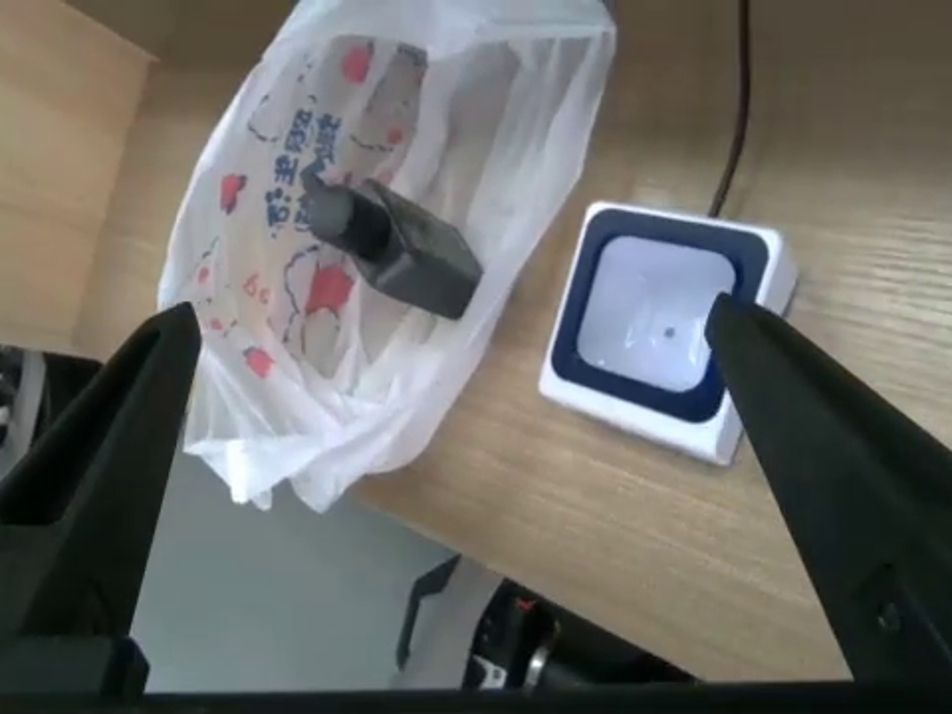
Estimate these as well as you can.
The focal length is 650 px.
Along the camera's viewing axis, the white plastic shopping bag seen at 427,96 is 16.3 inches out.
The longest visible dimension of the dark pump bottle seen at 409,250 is 4.4 inches.
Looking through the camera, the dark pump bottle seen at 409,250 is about 14.0 inches away.
